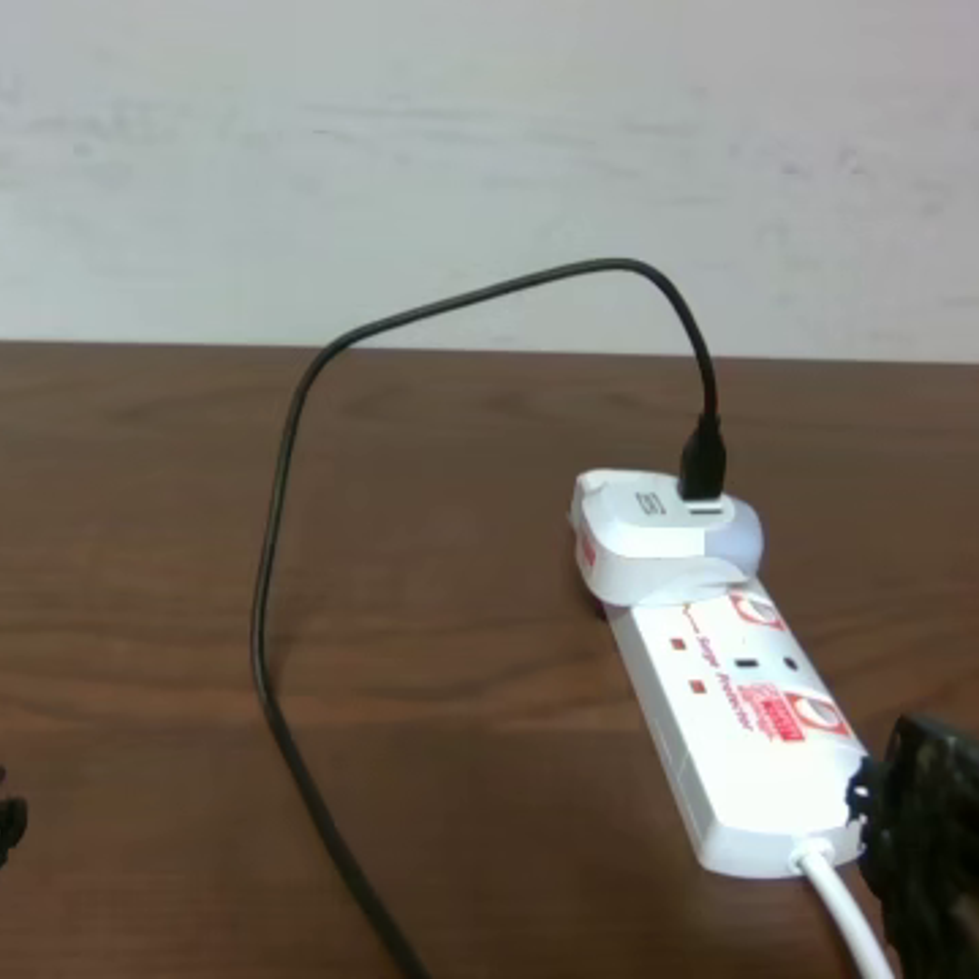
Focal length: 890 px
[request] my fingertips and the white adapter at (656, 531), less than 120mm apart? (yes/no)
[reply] No.
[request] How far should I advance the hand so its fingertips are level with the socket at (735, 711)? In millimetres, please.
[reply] 171mm.
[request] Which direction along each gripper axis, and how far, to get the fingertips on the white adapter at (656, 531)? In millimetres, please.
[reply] Right 92mm, then down 86mm, then forward 230mm.
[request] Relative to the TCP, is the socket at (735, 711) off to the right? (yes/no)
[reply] Yes.
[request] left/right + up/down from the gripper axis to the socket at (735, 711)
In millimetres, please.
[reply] Right 109mm, then down 124mm.
